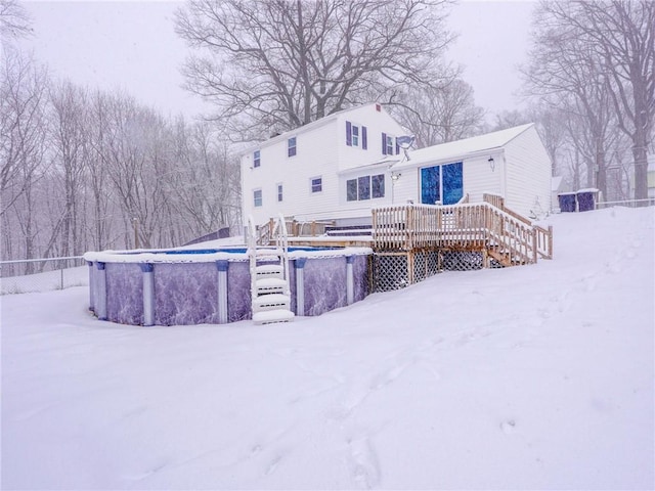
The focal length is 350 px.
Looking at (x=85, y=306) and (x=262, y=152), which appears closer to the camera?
(x=85, y=306)

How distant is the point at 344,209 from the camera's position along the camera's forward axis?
17.3 m

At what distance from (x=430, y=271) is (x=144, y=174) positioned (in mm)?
27305

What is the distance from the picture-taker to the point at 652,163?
107 feet

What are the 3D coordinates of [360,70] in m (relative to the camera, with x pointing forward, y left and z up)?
(23.38, -2.23, 11.77)

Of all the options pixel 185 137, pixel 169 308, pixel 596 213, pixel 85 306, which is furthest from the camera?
pixel 185 137

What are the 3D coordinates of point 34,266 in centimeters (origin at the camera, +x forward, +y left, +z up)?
(2600, 2187, -156)

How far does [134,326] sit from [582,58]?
2801 centimetres

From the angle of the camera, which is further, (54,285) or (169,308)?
(54,285)

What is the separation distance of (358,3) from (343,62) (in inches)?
142

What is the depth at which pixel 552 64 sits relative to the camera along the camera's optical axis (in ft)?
78.3

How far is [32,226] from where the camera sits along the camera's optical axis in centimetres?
2623

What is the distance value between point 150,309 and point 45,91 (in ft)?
79.3

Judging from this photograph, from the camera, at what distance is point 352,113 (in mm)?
17547

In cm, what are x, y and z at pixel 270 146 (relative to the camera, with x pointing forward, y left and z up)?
(2081, 339, 590)

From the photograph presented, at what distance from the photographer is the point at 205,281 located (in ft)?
21.1

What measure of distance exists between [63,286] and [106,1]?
24036 millimetres

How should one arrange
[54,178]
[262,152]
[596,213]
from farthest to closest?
[54,178] → [262,152] → [596,213]

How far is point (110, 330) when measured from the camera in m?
5.93

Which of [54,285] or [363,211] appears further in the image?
[363,211]

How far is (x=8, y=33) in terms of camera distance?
39.0ft

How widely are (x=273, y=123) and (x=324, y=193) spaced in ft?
35.5

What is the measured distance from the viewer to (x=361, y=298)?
8633mm
